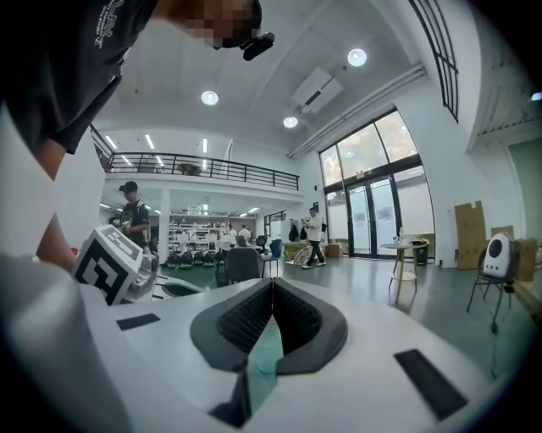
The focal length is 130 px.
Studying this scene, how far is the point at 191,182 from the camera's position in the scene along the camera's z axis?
3.593 m

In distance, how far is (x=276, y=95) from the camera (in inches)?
143.16

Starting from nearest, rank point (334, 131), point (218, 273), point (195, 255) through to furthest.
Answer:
point (218, 273) → point (195, 255) → point (334, 131)

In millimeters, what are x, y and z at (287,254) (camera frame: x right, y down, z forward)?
(547, 1396, 4398)

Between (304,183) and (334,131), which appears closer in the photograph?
(334,131)

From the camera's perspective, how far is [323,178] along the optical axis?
502.0 centimetres

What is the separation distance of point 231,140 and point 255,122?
132.4 cm

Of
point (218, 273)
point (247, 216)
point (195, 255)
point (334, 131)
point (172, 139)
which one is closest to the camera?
point (218, 273)

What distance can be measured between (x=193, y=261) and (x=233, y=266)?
286.6 cm

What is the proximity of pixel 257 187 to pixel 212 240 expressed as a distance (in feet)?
7.913

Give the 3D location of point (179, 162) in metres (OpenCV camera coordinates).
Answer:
(-3.680, -2.096, 4.226)

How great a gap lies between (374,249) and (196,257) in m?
5.360

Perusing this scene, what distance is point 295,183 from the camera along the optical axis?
5837 millimetres

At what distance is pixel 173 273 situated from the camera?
2590 mm

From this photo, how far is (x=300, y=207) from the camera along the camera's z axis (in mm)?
5705

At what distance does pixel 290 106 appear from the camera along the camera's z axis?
4.052 m

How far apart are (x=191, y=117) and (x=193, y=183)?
2.910 meters

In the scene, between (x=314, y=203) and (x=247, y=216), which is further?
(x=247, y=216)

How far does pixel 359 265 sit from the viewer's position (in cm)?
284.5

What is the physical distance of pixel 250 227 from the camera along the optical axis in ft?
24.743

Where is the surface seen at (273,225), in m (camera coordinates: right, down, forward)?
(0.108, 0.548, 7.076)

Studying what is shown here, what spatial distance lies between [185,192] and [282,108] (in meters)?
4.785
